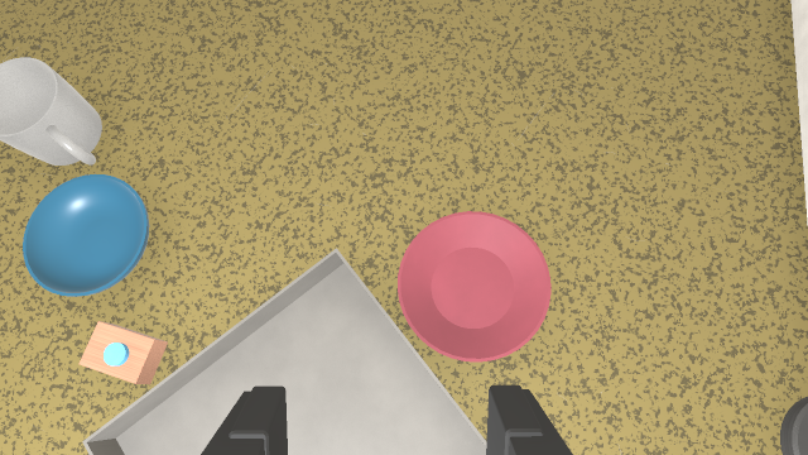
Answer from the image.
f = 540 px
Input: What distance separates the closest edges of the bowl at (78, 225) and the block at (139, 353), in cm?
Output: 3 centimeters.
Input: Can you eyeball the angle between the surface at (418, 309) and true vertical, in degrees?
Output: 56 degrees.
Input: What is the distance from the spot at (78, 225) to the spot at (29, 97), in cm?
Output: 16 centimeters.
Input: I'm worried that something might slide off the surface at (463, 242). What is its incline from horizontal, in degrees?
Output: 28 degrees.
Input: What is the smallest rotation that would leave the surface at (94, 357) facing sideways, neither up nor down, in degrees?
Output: 90 degrees.
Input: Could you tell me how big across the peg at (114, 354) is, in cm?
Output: 2 centimeters.
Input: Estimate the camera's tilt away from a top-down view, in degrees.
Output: 17 degrees.
